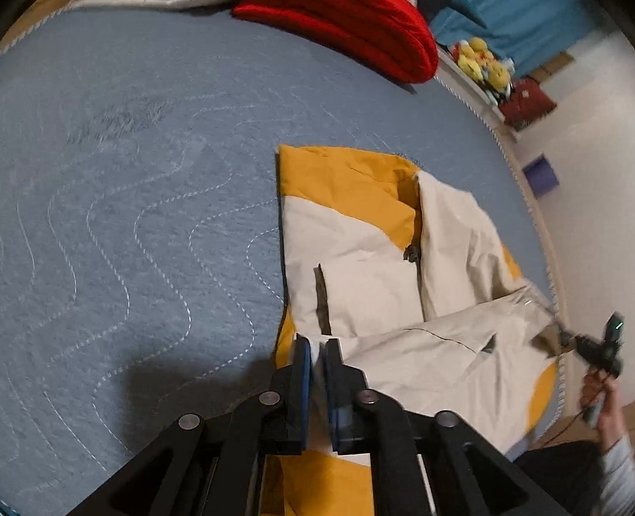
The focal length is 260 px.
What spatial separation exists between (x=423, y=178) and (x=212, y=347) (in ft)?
0.96

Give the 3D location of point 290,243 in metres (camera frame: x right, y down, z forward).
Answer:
(-0.023, -0.012, 0.221)

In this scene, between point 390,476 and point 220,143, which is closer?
point 390,476

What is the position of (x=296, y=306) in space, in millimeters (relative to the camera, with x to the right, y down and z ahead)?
(-16, 39, 203)

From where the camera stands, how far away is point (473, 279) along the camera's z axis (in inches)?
11.91

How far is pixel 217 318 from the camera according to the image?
0.613 ft

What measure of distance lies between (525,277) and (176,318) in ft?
2.67

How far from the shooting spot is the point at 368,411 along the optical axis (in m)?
0.07

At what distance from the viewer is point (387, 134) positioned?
0.43 m

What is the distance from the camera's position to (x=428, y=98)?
0.70 m

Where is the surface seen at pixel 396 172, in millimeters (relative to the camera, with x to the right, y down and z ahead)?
(100, -109, 309)

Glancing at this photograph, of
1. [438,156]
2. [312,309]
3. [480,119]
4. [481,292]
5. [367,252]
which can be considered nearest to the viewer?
[312,309]

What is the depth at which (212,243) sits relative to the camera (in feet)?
0.69

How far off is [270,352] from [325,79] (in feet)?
1.59

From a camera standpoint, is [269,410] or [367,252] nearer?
[269,410]

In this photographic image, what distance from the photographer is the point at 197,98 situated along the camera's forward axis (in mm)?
263

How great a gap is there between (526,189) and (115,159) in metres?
1.45

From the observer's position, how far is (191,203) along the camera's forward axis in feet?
0.70

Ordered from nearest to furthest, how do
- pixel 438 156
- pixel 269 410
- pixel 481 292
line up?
pixel 269 410 → pixel 481 292 → pixel 438 156

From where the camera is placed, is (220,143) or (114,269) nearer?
(114,269)

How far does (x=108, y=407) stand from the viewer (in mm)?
119

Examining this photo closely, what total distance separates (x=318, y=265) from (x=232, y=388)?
0.398 feet

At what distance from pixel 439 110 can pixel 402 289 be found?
75.1cm
